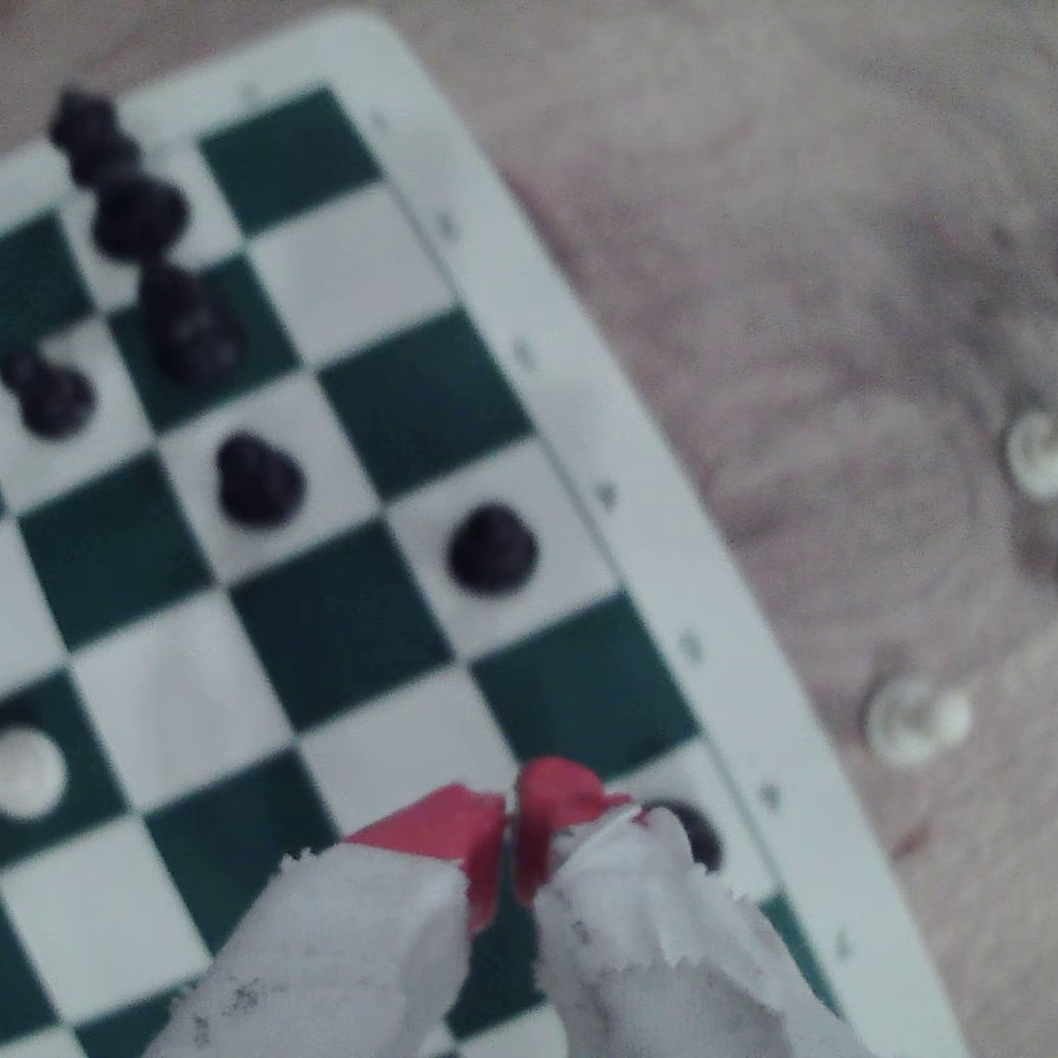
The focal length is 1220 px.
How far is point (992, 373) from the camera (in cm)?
24.3
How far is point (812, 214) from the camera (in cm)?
25.6
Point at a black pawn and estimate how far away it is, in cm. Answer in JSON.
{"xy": [496, 545], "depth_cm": 22.9}
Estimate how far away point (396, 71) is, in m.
0.27
